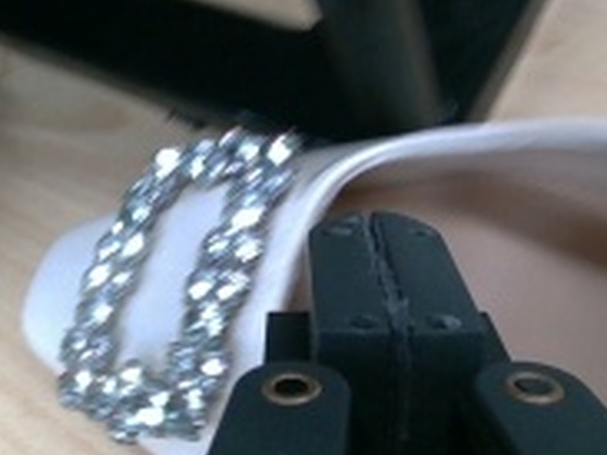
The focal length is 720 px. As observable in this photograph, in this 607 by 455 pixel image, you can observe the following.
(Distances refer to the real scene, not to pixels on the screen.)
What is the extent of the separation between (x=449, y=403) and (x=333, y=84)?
10.1cm

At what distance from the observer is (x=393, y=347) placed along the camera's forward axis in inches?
3.05

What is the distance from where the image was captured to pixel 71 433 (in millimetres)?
165

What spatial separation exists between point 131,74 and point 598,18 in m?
0.115

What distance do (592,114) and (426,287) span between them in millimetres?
90

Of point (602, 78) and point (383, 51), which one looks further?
point (602, 78)

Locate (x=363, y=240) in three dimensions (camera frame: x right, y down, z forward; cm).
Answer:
(0.8, 0.2, 10.0)

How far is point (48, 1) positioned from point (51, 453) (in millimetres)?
125

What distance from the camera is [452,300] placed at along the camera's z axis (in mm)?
83

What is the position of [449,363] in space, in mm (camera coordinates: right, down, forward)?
(16, 15, 77)

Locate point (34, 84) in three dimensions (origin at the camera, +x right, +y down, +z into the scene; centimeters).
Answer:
(-7.9, -4.2, 21.4)

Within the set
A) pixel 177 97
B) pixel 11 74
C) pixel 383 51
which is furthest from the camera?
pixel 11 74

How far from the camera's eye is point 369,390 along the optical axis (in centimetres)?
7.8

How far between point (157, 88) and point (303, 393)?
0.129 metres

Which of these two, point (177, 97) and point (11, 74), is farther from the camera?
point (11, 74)

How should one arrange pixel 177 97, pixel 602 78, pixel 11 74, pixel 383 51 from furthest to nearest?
pixel 11 74, pixel 177 97, pixel 602 78, pixel 383 51

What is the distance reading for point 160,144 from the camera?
190 mm

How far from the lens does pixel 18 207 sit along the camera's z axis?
7.76 inches

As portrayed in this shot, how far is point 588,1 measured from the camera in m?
0.167

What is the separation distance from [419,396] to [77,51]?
156mm

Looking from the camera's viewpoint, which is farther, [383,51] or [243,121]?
[243,121]

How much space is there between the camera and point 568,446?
62 mm

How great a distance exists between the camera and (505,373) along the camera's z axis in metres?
0.074
